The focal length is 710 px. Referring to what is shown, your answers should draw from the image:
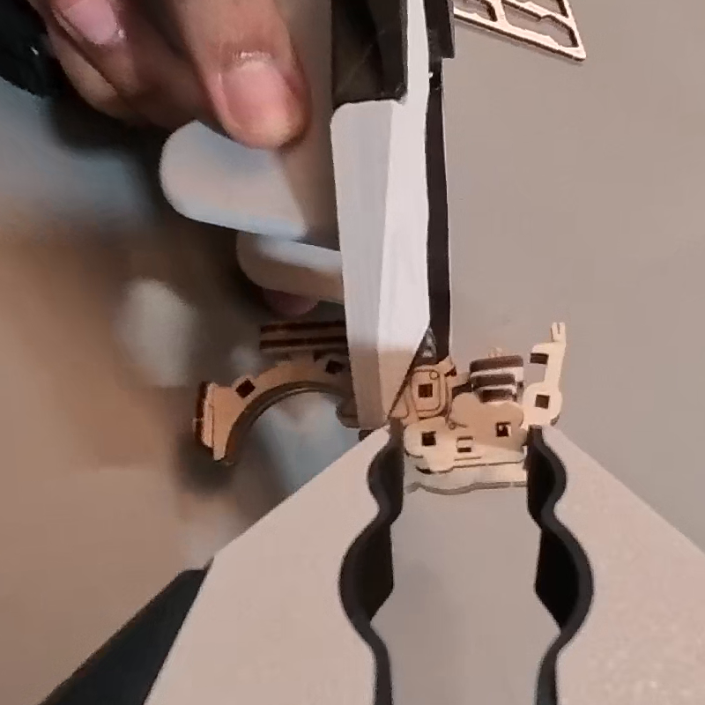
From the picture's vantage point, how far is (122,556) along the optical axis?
0.556 ft

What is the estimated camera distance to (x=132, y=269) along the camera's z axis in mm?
212

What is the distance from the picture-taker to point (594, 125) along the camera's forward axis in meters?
0.34

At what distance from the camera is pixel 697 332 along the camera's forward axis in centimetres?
29.1

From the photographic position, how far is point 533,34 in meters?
0.34

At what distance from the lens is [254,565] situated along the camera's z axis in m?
0.09

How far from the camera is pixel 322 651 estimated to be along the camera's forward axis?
78 mm
